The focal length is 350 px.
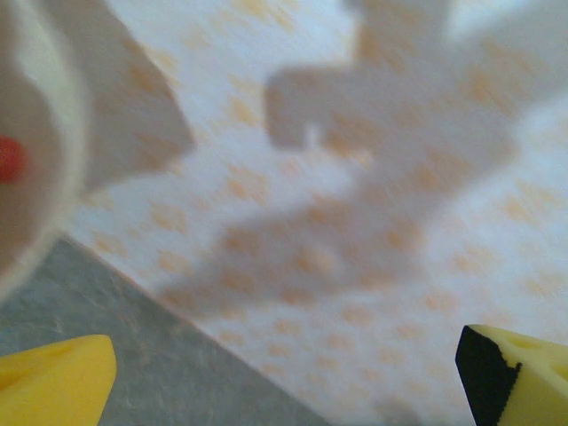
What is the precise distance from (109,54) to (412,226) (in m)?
0.340

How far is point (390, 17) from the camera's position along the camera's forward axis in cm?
24.6

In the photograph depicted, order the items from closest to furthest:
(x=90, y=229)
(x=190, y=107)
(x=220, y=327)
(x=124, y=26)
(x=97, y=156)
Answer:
(x=124, y=26) < (x=190, y=107) < (x=97, y=156) < (x=90, y=229) < (x=220, y=327)

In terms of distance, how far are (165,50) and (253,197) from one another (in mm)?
169

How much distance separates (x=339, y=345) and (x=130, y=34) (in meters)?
0.547

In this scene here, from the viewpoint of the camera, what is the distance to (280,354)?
66.6 centimetres

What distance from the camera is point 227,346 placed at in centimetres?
67.5

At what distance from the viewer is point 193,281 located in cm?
53.0

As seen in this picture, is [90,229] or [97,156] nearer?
[97,156]

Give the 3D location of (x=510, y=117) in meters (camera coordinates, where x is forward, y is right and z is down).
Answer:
(0.282, 0.188, -0.079)

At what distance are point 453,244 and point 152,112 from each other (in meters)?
0.349

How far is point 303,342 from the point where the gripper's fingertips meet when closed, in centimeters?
55.9

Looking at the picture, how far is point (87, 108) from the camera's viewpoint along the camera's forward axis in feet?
1.110

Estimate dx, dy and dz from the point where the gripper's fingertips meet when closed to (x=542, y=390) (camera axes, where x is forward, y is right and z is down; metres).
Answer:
(-0.031, 0.046, -0.003)

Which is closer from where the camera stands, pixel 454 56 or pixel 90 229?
pixel 454 56

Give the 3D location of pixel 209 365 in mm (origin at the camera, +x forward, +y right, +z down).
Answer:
(627, -128, 273)

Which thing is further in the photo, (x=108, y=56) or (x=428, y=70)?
(x=108, y=56)

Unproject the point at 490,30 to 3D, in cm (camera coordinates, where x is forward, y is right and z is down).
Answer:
(24.1, 14.7, -12.8)

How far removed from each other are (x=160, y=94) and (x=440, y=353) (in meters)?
0.567

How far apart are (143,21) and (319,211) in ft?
0.795

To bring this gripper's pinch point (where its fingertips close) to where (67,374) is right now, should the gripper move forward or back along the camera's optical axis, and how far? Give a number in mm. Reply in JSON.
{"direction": "back", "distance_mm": 17}

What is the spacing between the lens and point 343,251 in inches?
16.96

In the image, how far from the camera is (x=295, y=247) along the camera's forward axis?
0.439m

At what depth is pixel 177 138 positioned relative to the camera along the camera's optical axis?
0.349m

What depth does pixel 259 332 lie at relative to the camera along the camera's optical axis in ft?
2.020

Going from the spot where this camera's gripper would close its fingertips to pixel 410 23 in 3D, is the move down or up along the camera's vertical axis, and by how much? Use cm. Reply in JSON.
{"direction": "up", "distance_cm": 17.0}

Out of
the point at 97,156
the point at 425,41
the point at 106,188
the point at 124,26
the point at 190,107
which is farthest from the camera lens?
the point at 106,188
